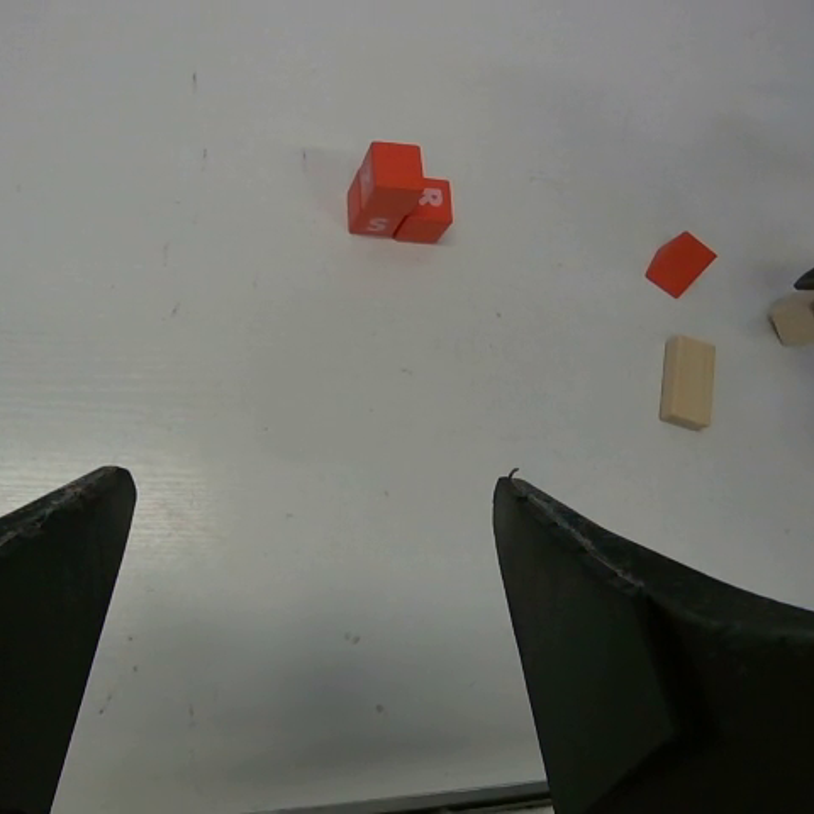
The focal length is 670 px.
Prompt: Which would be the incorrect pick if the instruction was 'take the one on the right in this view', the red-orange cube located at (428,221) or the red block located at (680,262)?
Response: the red-orange cube

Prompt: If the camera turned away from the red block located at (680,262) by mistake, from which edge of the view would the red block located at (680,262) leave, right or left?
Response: right

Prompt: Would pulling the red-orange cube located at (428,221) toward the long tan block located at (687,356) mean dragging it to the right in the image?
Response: yes

